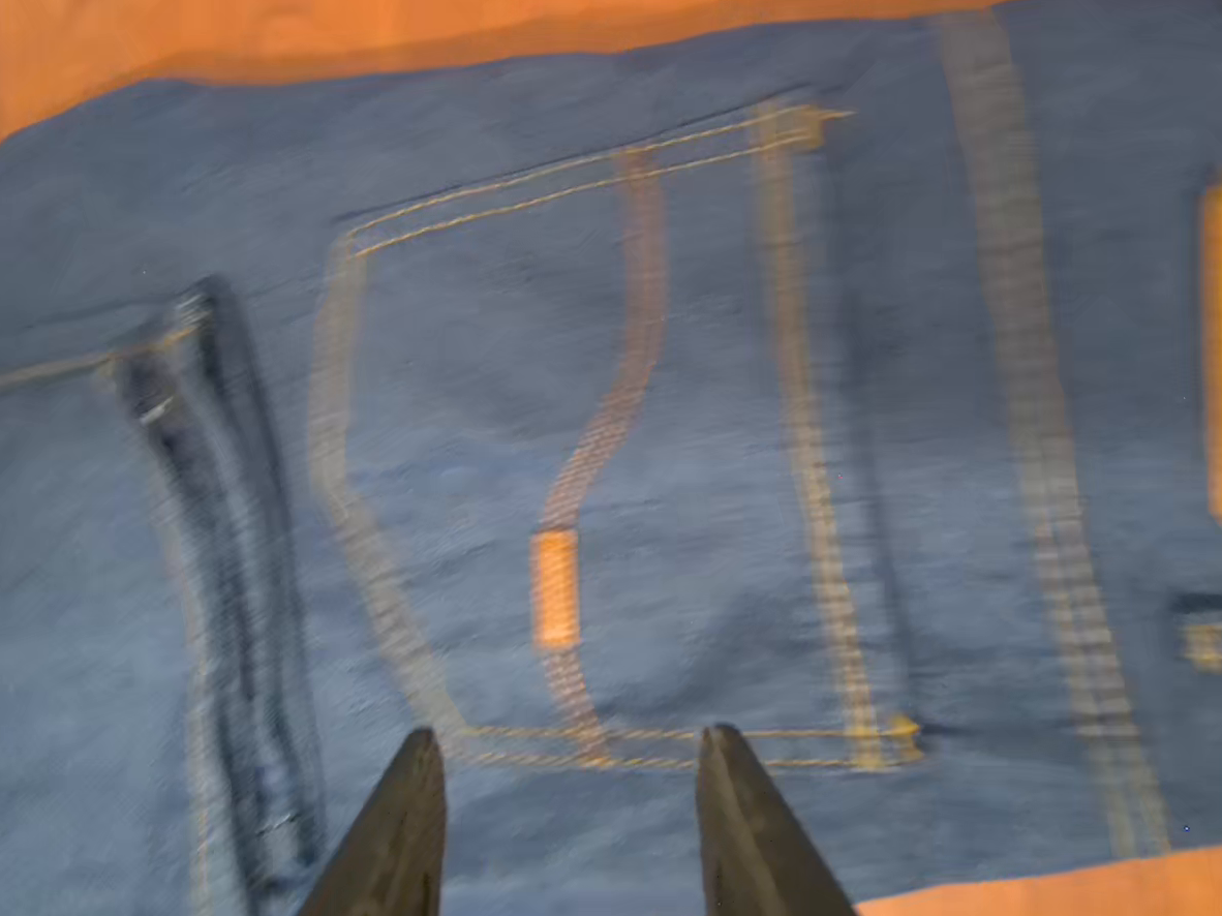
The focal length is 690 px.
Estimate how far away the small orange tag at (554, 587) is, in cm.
19.0
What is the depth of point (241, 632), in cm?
21.8
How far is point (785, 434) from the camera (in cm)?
18.4
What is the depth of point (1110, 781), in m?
0.162
